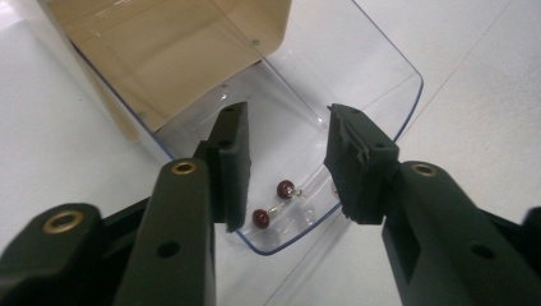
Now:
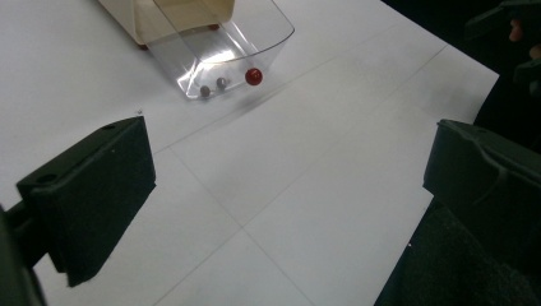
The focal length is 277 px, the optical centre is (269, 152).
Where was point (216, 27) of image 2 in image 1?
[257, 58]
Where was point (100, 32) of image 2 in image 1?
[74, 115]
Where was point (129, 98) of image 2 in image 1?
hidden
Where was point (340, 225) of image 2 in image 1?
out of view
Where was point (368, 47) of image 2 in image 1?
[499, 37]
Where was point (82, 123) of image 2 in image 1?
out of view
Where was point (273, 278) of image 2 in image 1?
out of view
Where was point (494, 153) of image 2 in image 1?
on the gripper
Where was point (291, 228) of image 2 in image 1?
out of view
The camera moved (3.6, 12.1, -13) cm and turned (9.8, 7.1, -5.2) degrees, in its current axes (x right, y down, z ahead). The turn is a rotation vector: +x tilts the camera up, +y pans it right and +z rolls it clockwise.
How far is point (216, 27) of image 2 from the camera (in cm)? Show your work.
Same point in image 1: (257, 58)
Lens distortion: small
With the camera's turn undone = (257, 58) rotated by (-9.8, -7.1, 5.2) degrees = (230, 105)
Parallax in y = 105 - 27 = 78 px
Pixels from centre = 105 - 152 = -47 px
Depth = (focal length × move down - pixels from centre × move ahead) / parallax = (277 × 12.1 - (-47) × (-13)) / 78 = (3351.7 - 611) / 78 = 2740.7 / 78 = 35.1 cm
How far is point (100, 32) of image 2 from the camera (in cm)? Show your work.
Same point in image 1: (74, 115)
Lens distortion: small
With the camera's turn undone = (74, 115) rotated by (-9.8, -7.1, 5.2) degrees = (23, 141)
Parallax in y = 141 - 32 = 109 px
Pixels from centre = 141 - 152 = -11 px
Depth = (focal length × move down - pixels from centre × move ahead) / parallax = (277 × 12.1 - (-11) × (-13)) / 109 = (3351.7 - 143) / 109 = 3208.7 / 109 = 29.4 cm
